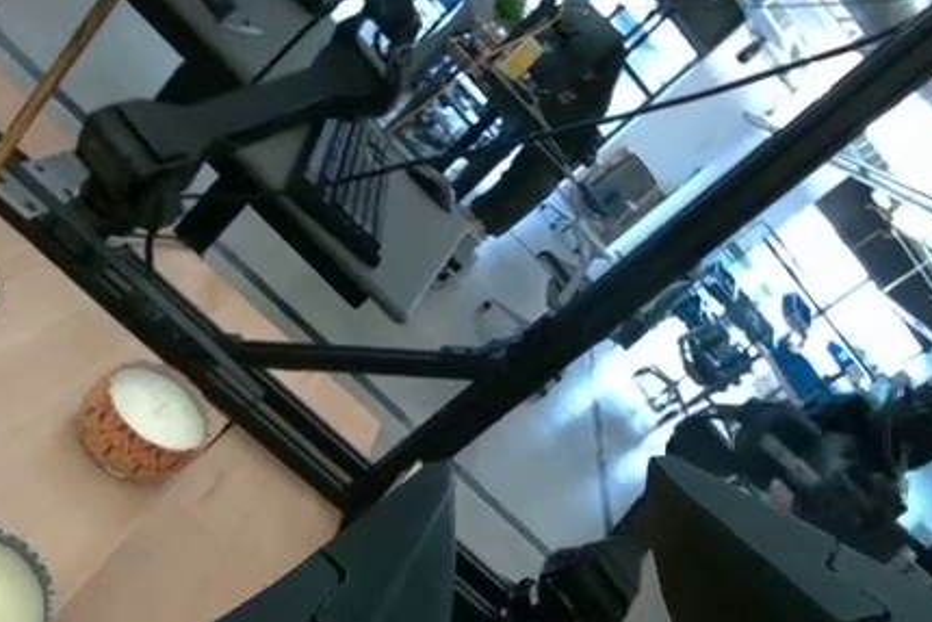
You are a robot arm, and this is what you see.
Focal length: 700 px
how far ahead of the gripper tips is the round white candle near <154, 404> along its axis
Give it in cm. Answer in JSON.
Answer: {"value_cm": 24.4}
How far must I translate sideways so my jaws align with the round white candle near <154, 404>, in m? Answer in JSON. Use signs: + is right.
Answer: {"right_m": -0.184}
